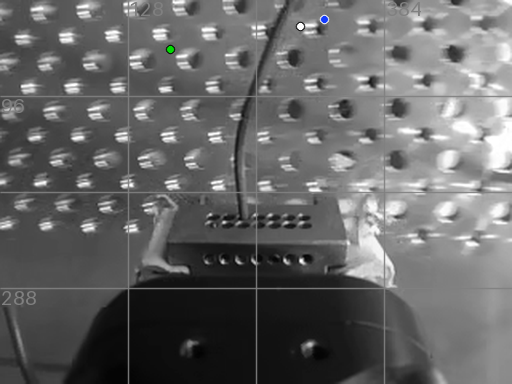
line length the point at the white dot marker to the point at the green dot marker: 5.2 cm
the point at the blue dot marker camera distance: 18.4 cm
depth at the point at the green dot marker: 19.4 cm
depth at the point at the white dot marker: 18.5 cm
